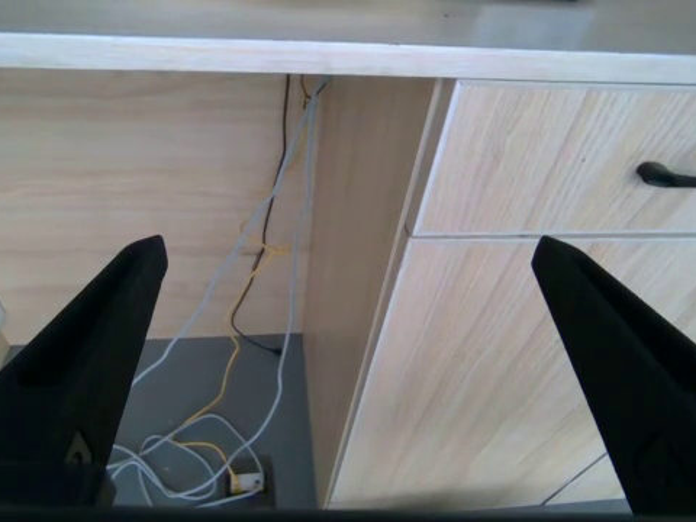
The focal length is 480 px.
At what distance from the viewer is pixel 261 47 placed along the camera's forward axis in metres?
0.245

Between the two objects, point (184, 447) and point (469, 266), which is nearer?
point (469, 266)

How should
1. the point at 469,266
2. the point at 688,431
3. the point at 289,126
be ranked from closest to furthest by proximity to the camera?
the point at 688,431 < the point at 469,266 < the point at 289,126

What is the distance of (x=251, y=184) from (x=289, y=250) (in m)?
0.195

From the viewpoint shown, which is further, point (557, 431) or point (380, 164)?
point (557, 431)

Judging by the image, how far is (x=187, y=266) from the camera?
1064 millimetres

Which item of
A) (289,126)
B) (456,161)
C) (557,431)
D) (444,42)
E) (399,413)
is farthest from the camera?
(289,126)

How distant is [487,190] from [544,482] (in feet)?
2.343

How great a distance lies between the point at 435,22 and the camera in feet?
0.948

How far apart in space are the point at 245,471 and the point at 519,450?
0.636m

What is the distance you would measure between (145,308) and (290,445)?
110.2 centimetres

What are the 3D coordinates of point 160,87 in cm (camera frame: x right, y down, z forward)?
(-31.3, -28.6, 77.3)

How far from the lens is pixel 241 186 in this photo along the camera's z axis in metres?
0.926

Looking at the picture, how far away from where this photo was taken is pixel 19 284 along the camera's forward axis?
1.045m

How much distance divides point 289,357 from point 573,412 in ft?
2.493

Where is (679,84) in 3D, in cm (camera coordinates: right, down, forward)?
(19.2, -10.3, 29.0)

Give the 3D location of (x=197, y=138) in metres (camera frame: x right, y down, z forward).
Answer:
(-0.273, -0.219, 0.845)

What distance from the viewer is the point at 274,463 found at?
1.090m

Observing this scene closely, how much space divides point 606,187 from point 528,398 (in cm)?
34.9

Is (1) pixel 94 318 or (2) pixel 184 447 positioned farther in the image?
(2) pixel 184 447

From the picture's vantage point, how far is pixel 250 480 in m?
1.050

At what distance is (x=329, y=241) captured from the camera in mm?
756

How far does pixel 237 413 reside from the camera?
44.85 inches
